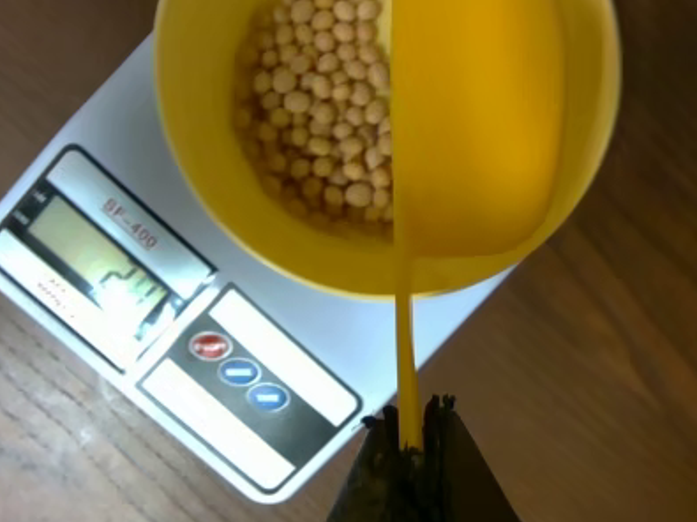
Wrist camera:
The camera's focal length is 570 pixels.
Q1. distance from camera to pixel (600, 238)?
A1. Somewhere near 23.2 centimetres.

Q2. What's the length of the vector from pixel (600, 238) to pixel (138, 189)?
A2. Approximately 18.2 centimetres.

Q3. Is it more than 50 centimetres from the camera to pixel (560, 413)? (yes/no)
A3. No

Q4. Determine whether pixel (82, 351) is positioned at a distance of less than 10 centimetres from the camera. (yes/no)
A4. No

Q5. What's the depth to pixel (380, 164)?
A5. Estimated at 18.3 centimetres.

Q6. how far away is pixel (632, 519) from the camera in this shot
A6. Roughly 24.5 centimetres from the viewpoint.

